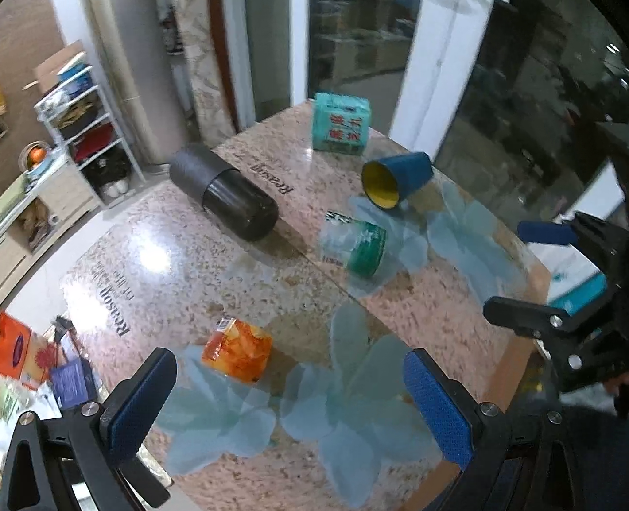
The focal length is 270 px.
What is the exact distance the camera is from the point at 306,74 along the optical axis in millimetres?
944

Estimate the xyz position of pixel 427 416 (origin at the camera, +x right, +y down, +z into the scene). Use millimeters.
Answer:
(44, 60, 84)

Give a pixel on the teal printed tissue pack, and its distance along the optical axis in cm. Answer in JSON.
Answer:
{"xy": [339, 123], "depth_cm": 39.7}

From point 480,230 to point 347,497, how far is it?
0.451m

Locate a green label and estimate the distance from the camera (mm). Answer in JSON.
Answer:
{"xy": [355, 246], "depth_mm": 307}

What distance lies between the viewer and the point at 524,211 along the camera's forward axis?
890 millimetres

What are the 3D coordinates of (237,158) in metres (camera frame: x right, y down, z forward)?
(-0.133, -0.173, 0.447)

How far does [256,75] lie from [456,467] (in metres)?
1.914

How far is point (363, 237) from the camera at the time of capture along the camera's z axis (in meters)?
0.307

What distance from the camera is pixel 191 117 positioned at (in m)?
1.505

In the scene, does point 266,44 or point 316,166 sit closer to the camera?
point 316,166

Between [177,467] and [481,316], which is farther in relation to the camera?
[481,316]

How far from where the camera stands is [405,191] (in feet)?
1.208

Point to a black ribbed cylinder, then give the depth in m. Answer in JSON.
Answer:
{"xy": [224, 197], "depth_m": 0.322}

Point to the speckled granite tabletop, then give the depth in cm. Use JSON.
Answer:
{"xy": [158, 262], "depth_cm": 34.1}

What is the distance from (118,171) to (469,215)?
169.3cm

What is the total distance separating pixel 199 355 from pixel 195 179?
0.228 metres

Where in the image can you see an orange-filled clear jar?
(237, 348)

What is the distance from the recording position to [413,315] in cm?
33.1

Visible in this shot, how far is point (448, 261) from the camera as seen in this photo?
0.376 m

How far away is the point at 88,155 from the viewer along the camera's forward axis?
1.003 metres

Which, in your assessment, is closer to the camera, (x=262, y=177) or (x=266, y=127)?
(x=262, y=177)
